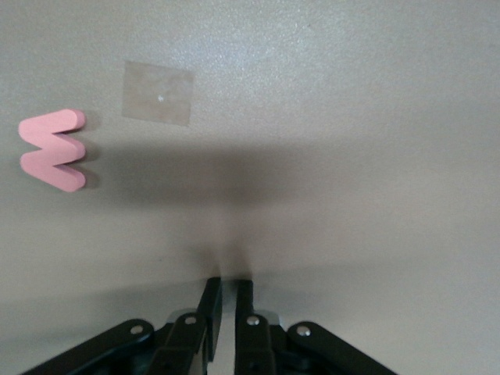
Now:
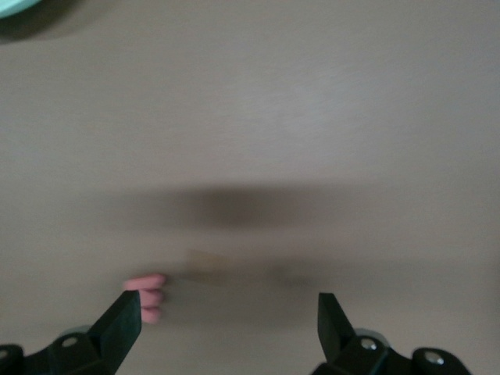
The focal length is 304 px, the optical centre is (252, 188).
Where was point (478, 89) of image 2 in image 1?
out of view
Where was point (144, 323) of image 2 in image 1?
[59, 197]
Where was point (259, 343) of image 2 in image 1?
[246, 214]
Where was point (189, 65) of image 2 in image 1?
out of view
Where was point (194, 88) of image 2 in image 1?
out of view
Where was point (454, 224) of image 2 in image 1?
out of view
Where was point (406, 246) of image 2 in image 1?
[468, 44]
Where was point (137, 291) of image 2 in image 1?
on the gripper
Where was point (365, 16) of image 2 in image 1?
out of view
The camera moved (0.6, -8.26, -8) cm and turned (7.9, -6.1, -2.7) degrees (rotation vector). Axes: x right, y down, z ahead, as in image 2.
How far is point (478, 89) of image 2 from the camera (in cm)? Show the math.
Match in image 1: out of view, so can't triangulate
Depth ~ 19.9 cm
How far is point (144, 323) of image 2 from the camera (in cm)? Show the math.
Match in image 1: (59, 197)
Lens distortion: small
With the camera's turn undone = (59, 197) rotated by (-7.9, 6.1, 2.7) degrees = (99, 230)
Shift in y = 230 - 323 = -93 px
Pixels from centre = 230 - 188 = 42 px
Depth = (focal length * move down - pixels from centre * move ahead) / shift = (304 * (-8.26) - 42 * (-8)) / (-93) = (-2511.04 - (-336)) / (-93) = -2175.04 / (-93) = 23.4 cm
